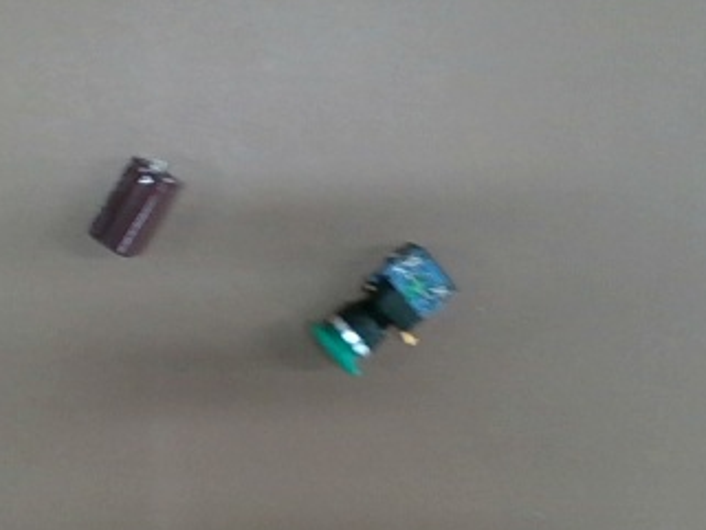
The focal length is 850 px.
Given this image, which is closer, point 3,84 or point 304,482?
point 3,84

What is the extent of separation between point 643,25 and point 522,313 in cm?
17.5

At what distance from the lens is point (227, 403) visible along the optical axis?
0.508 m

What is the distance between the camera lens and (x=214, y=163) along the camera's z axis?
1.588ft

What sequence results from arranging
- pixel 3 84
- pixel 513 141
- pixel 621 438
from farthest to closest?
pixel 621 438
pixel 513 141
pixel 3 84

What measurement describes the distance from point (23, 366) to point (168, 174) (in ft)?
0.480

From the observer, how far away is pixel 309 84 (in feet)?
1.586

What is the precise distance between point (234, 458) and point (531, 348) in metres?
0.190

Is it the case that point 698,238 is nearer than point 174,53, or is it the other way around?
point 174,53

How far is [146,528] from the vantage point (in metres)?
0.515

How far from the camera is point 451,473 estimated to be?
1.745 feet

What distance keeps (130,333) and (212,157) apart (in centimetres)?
11.5

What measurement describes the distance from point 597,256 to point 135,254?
0.269 metres

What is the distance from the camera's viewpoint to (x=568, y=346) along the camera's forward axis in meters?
0.527

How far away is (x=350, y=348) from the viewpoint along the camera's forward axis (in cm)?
48.4

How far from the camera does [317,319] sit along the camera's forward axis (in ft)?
1.660

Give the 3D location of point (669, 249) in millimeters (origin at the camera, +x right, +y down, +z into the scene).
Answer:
(182, -9, 524)

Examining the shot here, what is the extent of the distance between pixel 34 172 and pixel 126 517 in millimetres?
219

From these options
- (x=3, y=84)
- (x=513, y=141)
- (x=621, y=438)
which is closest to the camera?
(x=3, y=84)

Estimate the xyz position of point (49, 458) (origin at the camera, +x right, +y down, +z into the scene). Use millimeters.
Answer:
(-186, 119, 500)

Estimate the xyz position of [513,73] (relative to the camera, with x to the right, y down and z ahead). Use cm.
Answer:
(8.8, -10.7, 49.7)

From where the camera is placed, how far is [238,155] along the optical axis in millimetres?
485
